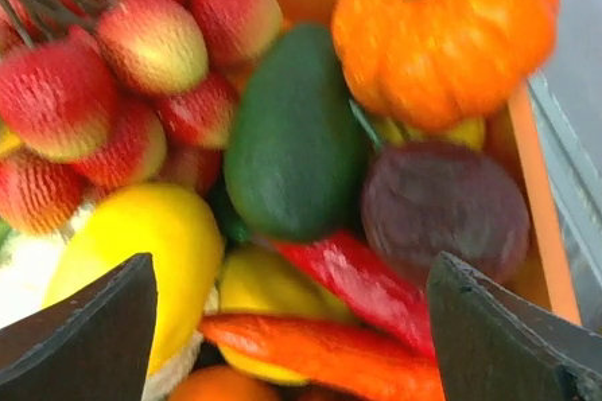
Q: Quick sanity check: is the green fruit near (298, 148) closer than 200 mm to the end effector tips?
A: yes
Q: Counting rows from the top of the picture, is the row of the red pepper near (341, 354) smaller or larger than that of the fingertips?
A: The row number is larger for the red pepper near (341, 354).
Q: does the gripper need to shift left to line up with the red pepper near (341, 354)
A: no
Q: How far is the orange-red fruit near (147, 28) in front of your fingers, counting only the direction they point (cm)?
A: That'd be 9.0 cm.
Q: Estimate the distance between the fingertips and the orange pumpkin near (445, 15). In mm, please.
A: I'd put it at 97 mm.
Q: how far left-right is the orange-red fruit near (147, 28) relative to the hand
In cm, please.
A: My estimate is 5.0 cm to the left.
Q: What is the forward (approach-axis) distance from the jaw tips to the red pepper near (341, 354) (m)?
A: About 0.021 m, forward only.
